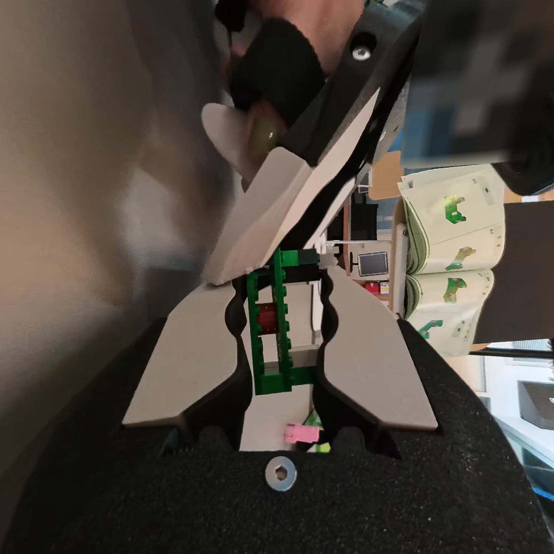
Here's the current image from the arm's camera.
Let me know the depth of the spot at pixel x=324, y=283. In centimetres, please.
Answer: about 12.0 centimetres
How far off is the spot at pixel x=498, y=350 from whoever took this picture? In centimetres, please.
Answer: about 137.7 centimetres
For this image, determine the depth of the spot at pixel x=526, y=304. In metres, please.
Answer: about 0.531 metres
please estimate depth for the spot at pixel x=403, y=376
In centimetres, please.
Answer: about 7.1 centimetres
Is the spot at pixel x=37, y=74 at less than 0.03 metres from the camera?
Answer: no
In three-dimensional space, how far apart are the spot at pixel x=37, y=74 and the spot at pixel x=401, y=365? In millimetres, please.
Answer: about 126 millimetres
